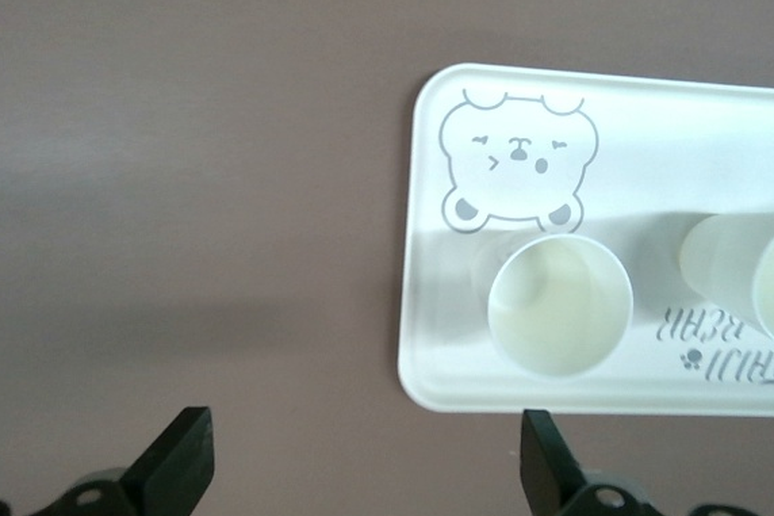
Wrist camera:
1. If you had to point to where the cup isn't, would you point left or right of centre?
Left
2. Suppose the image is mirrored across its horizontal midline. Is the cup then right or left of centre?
Right
